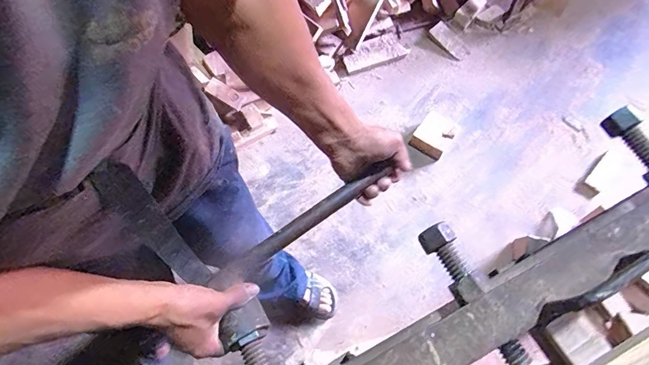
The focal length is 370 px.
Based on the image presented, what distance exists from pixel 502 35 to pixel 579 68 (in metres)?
0.329

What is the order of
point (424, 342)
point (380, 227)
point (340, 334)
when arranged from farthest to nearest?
point (380, 227)
point (340, 334)
point (424, 342)

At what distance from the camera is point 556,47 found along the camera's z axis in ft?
5.064

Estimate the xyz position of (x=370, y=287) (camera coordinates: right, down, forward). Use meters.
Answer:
(0.147, 0.338, 1.192)

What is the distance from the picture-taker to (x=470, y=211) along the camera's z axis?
128.1 cm

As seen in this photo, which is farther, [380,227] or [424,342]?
[380,227]

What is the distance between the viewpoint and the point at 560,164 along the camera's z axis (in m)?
1.307

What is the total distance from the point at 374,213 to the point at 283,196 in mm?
329

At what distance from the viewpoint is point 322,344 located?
1.121 metres

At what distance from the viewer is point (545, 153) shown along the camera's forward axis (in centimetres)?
133.8

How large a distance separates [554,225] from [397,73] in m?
0.809

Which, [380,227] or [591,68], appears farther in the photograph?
[591,68]

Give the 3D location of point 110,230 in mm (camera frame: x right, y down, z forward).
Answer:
(-217, 49, 375)

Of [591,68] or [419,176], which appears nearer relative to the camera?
[419,176]

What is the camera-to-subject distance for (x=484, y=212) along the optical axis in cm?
127.7

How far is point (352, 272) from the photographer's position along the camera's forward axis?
1.215 m

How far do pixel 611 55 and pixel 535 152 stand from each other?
21.85 inches

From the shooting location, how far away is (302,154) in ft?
4.576

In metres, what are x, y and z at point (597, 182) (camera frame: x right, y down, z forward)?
(0.921, -0.001, 1.246)

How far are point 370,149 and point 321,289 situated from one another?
770 millimetres

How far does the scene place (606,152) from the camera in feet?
4.187

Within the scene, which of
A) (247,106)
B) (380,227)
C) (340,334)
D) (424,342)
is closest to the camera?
(424,342)

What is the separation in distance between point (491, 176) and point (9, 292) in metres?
1.344
